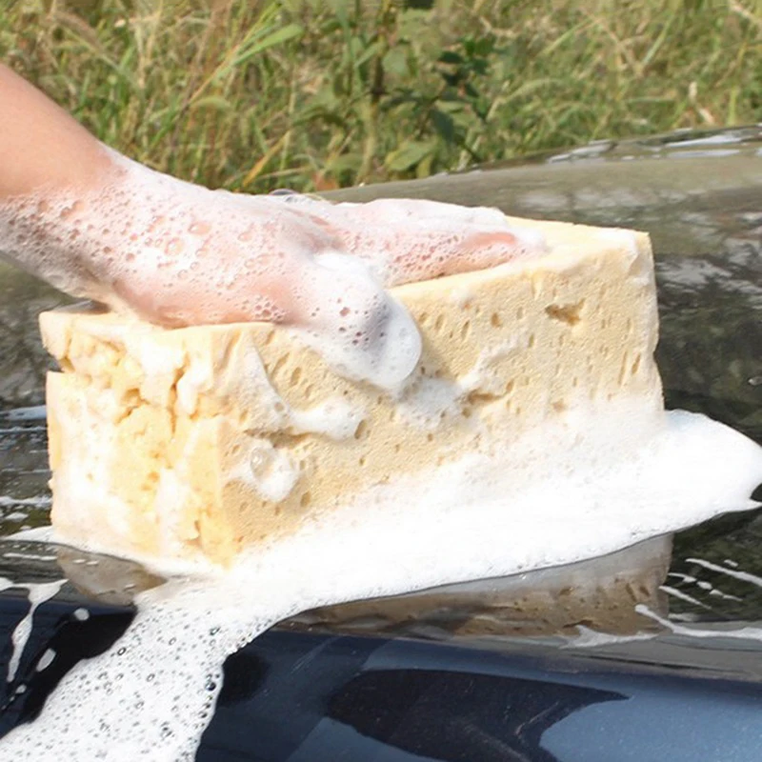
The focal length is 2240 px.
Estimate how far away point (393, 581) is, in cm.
74.4
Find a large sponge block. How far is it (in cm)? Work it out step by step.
Pixel: (326, 430)
Endpoints: (54, 472), (654, 315)
Span in pixels = √((654 − 54)² + (472 − 315)²) = 620 px
Physical span ≈ 22.0 cm
Distance from the camera = focal length × physical span ÷ span in pixels = 2240 × 22.0 ÷ 620 = 79.5 cm
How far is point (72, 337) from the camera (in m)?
0.80
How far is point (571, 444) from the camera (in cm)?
85.1
